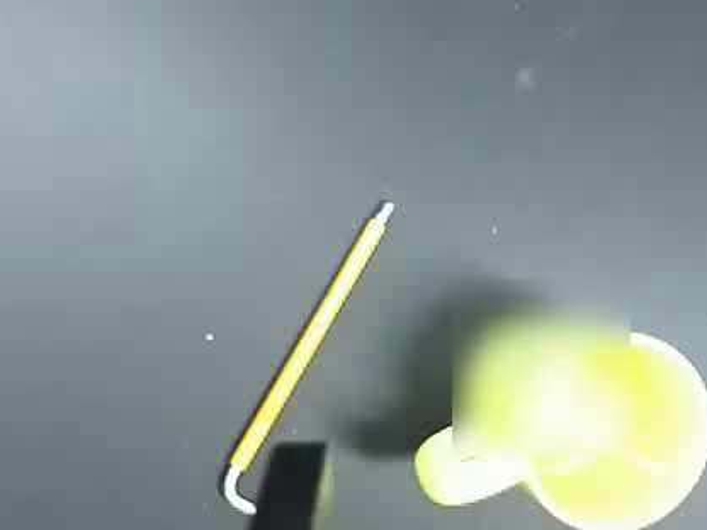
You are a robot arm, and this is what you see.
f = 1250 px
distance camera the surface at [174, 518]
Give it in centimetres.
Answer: I'd estimate 57.9 centimetres.
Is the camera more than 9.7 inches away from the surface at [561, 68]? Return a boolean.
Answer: true
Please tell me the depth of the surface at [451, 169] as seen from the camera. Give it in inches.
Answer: The depth is 23.4 inches.
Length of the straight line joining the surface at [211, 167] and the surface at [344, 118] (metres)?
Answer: Around 0.065 metres, point to point.
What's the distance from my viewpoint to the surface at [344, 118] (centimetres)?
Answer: About 58.2 centimetres from the camera.
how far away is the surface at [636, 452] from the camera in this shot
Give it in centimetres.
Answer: Around 56.6 centimetres.
